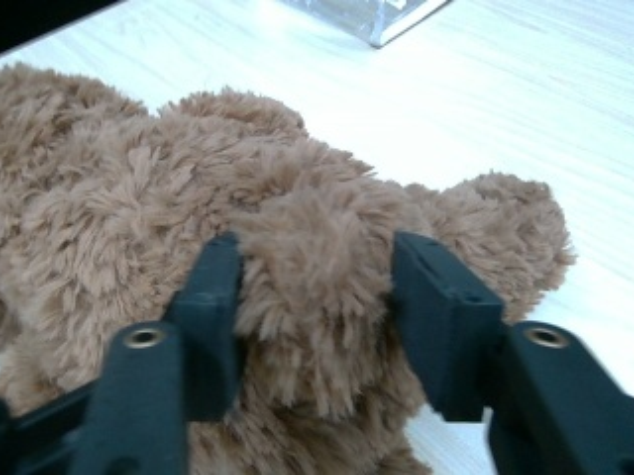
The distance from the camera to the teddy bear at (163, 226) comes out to 0.110 metres.
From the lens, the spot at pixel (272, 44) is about 0.381 metres away.
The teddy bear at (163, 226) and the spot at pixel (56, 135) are 0.091 metres apart.
